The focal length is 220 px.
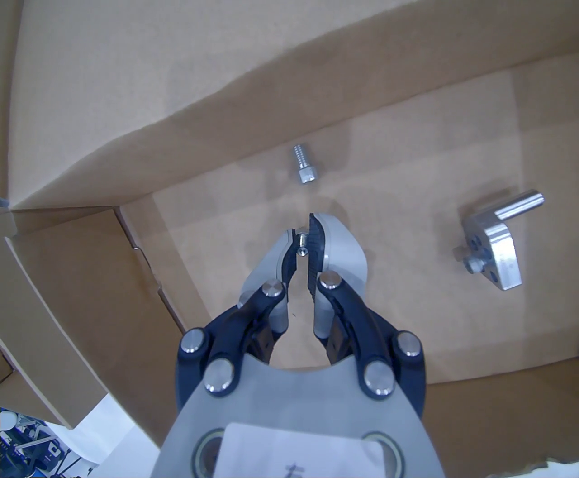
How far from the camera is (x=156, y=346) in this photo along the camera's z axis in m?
0.154

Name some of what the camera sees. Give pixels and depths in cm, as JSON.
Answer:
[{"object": "bolt", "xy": [305, 165], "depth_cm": 11.9}, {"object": "white label", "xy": [292, 457], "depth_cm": 4.3}, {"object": "cardboard box", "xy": [135, 68], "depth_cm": 6.9}, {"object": "small screw", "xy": [302, 249], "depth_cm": 12.0}]

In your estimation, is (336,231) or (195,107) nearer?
(195,107)

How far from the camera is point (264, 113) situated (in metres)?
0.085

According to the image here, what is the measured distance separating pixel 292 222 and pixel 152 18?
110 millimetres

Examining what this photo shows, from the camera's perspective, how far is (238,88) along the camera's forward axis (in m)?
0.065

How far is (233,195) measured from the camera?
138 mm

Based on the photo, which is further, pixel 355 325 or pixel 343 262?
pixel 343 262

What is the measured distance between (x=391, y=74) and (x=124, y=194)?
0.521ft

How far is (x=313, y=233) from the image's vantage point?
0.117 metres

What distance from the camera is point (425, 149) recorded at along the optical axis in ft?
0.376

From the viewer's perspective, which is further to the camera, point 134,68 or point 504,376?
point 504,376

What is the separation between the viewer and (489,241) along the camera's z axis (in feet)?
0.341

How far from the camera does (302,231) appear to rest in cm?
12.7

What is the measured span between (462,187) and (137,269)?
0.724 feet

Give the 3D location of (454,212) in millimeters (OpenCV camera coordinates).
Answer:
(89, -9, 121)

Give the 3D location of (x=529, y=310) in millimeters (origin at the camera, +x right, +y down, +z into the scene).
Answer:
(150, 53, 131)
